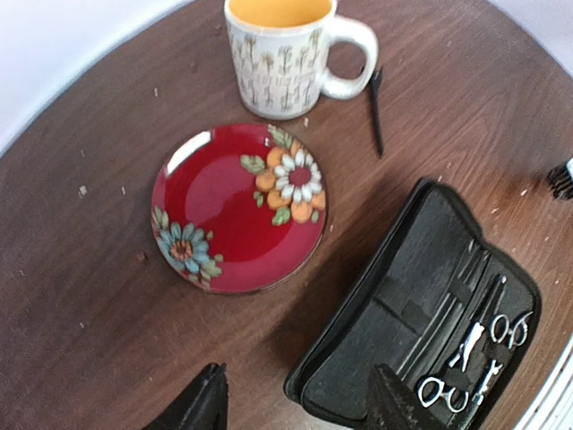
To drag the scissors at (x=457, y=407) toward the middle of the image, which side of it do you hold, right or left?

left

Swiping the scissors away from the gripper: right or left, from the camera's view?

right

